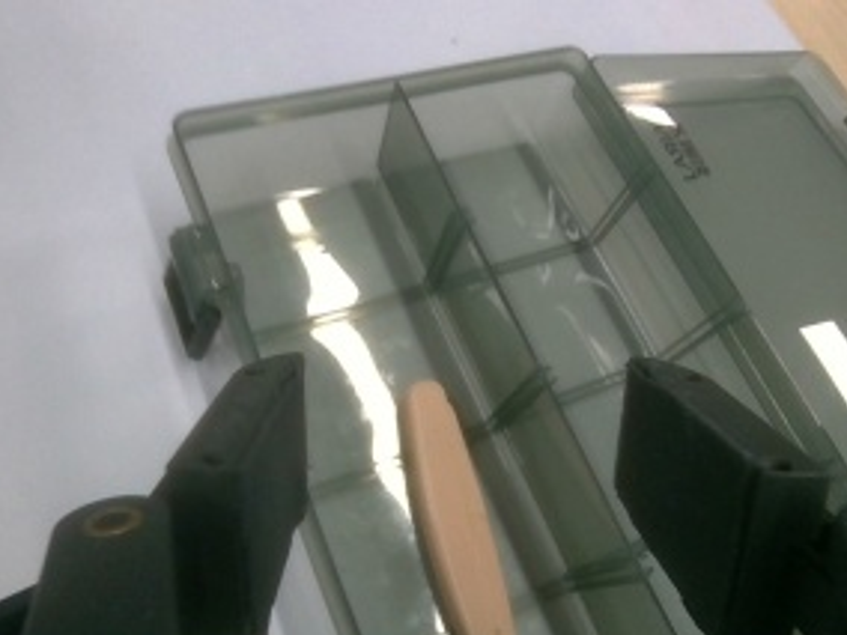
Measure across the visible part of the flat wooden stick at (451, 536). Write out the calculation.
Physical size ≈ 2.0 cm
Edge pixels: (418, 547), (490, 525)
Apparent size = √((490 − 418)² + (547 − 525)²) = 75 px
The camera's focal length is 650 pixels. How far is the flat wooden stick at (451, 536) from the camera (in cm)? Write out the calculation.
Depth = focal length × physical size ÷ apparent size = 650 × 2.0 ÷ 75 = 17.3 cm
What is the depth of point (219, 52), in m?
0.232
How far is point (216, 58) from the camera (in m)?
0.230
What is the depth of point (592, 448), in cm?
19.4
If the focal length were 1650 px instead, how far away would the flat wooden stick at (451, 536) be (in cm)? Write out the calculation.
Depth = focal length × physical size ÷ apparent size = 1650 × 2.0 ÷ 75 = 44.0 cm
